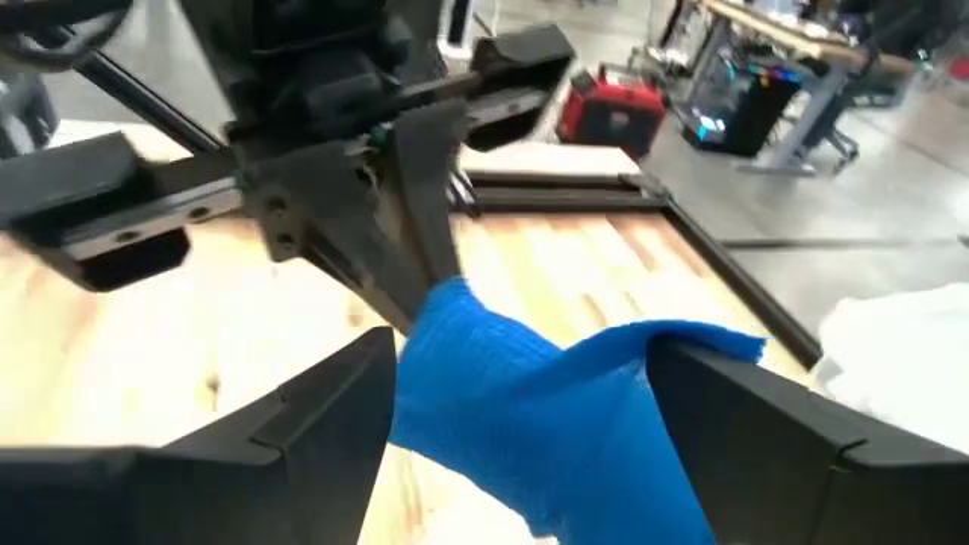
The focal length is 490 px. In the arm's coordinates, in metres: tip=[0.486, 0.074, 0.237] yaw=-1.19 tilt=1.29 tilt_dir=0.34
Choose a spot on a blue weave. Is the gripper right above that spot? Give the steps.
Blue weave: pixel (530, 414)
Where the gripper would land: (523, 372)
Offset right in the image ≈ 0.003 m
Offset up in the image ≈ -0.006 m
Image right, in the arm's axes = (cos(yaw), sin(yaw)) = (cos(-1.19), sin(-1.19)) = (0.372, -0.928)
Image up, in the arm's axes = (-sin(yaw), cos(yaw)) = (0.928, 0.372)
Move = offset right × image right + offset up × image up = 0.003 × (0.372, -0.928) + (-0.006) × (0.928, 0.372) = (-0.004, -0.005) m
Goal = tip + move = (0.486, 0.074) + (-0.004, -0.005) = (0.482, 0.069) m
Distance to move = √((-0.004)² + (-0.005)²) = 0.006 m
Lined up (within 0.02 m)? 0.006 < 0.02, so yes
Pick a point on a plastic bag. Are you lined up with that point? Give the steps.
Plastic bag: pixel (894, 365)
Where the gripper would land: (523, 372)
Offset right in the image ≈ 0.246 m
Offset up in the image ≈ 0.116 m
Image right, in the arm's axes = (cos(yaw), sin(yaw)) = (cos(-1.19), sin(-1.19)) = (0.372, -0.928)
Image up, in the arm's axes = (-sin(yaw), cos(yaw)) = (0.928, 0.372)
Move = offset right × image right + offset up × image up = 0.246 × (0.372, -0.928) + 0.116 × (0.928, 0.372) = (0.199, -0.185) m
Goal = tip + move = (0.486, 0.074) + (0.199, -0.185) = (0.685, -0.111) m
Distance to move = √(0.199² + (-0.185)²) = 0.272 m
Lined up (within 0.02 m)? 0.272 ≥ 0.02, so no
